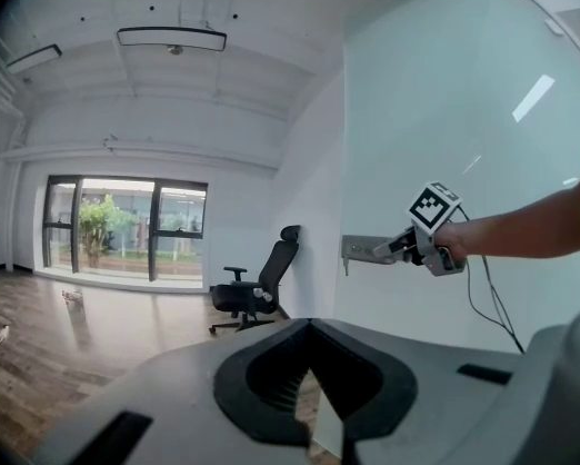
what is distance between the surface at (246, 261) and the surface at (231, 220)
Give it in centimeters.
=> 73
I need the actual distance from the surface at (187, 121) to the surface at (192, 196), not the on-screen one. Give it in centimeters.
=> 126
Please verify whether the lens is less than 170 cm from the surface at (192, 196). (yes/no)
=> no
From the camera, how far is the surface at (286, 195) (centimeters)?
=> 223
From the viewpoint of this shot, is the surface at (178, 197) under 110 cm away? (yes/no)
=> no
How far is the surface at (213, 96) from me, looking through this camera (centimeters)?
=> 229
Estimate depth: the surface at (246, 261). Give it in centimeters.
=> 281
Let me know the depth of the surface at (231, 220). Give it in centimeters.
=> 275
